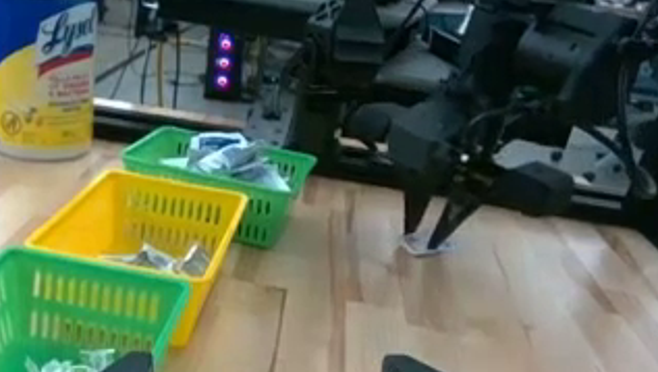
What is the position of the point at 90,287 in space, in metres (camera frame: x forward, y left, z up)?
(0.375, 0.140, -0.059)

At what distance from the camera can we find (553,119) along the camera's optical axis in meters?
0.500

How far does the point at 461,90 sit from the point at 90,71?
15.78 inches

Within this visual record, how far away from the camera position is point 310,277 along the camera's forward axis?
554 mm

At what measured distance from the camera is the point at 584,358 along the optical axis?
0.520 meters

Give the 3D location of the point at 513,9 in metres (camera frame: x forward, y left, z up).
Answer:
(0.515, -0.125, 0.121)

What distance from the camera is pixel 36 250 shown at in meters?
0.368

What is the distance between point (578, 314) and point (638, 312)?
6.2 cm

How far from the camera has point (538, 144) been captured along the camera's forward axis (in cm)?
52.7

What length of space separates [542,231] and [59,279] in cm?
53.2

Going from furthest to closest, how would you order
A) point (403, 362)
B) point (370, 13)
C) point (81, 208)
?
point (370, 13) > point (81, 208) > point (403, 362)

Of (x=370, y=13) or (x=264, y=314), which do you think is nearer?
(x=264, y=314)

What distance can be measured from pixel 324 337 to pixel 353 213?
0.802 feet

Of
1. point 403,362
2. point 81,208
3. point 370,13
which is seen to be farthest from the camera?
point 370,13

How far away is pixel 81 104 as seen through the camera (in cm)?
71.4

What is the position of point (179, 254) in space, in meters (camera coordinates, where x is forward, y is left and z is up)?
(0.526, 0.119, -0.054)

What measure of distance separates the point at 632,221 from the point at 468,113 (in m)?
0.390

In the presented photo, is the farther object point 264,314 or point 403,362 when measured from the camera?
point 264,314

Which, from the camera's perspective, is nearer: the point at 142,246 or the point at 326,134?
the point at 142,246

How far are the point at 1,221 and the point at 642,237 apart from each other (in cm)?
66.0

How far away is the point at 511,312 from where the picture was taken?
56.6 cm

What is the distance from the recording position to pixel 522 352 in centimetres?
50.9

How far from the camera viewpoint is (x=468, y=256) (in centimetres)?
65.3
